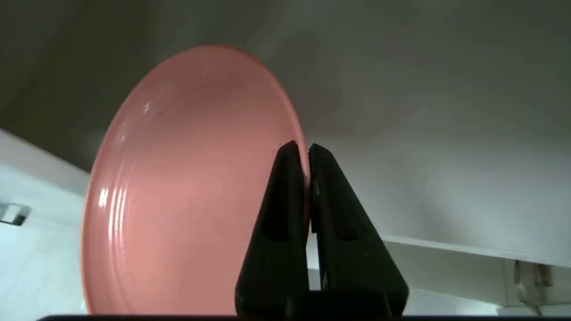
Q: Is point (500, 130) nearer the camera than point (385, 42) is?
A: yes
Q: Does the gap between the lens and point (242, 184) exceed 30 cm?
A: no
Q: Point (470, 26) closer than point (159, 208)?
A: no
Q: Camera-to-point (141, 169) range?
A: approx. 18.7 cm
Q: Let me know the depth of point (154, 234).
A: approx. 17.7 cm
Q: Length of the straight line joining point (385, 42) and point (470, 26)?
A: approx. 7.0 cm
